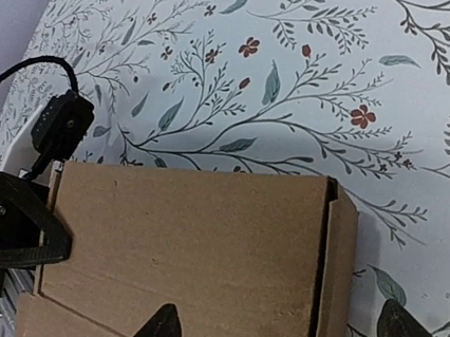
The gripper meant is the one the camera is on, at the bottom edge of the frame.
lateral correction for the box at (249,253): left
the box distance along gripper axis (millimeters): 44
